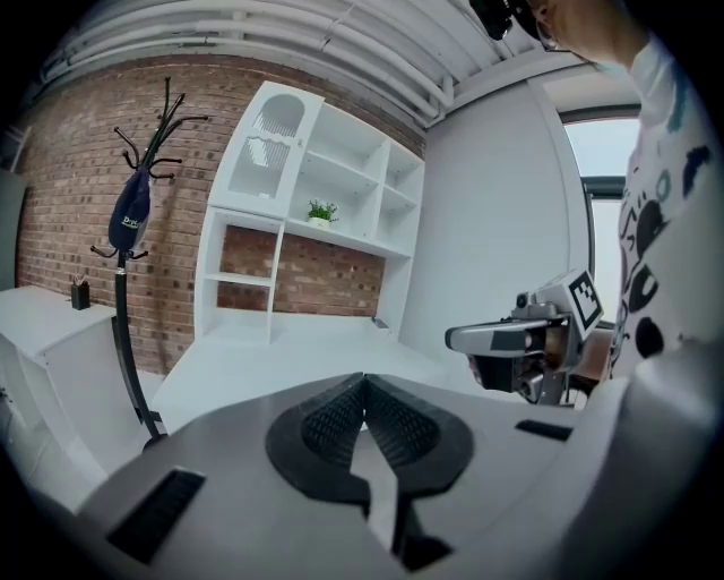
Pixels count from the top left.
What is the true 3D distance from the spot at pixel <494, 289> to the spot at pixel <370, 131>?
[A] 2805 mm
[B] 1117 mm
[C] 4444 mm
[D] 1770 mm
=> [B]
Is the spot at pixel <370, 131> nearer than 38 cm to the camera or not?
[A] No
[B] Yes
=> [A]
